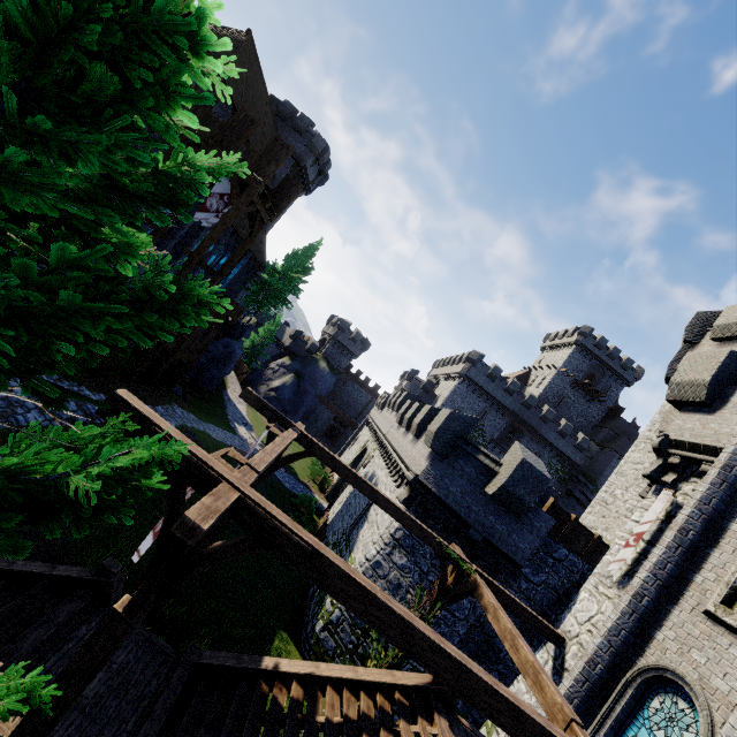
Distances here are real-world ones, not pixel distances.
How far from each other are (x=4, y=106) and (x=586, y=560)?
18.7m

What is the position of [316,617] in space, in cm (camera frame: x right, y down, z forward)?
(-224, 1067, 1577)

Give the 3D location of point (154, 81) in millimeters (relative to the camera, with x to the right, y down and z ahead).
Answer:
(-999, -1344, 1724)

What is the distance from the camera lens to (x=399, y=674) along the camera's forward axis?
28.8 ft

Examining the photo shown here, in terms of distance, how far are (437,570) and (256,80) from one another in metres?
36.3

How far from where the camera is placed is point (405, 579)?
14.4m

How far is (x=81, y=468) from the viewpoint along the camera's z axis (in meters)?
2.17

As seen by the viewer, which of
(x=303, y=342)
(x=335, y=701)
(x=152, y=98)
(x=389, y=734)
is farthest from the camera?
(x=303, y=342)

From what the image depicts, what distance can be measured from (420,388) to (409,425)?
30.9m

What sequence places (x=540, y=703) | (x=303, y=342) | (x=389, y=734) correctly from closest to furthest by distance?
(x=540, y=703)
(x=389, y=734)
(x=303, y=342)

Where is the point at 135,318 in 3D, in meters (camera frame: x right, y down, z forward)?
(-0.90, -0.19, 1.43)

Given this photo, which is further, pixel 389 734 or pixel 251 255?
pixel 251 255

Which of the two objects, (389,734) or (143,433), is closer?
(143,433)

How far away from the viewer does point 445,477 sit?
49.2ft

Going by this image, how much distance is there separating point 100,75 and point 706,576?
501 inches

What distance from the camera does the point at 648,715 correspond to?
7848 millimetres

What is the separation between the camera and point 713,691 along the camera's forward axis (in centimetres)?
710

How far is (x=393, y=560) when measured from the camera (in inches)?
589

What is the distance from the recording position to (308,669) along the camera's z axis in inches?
335

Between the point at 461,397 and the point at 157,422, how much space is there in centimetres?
4679

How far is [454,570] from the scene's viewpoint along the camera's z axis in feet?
35.1

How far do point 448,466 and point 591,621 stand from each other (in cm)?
645

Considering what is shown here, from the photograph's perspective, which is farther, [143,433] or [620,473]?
[620,473]
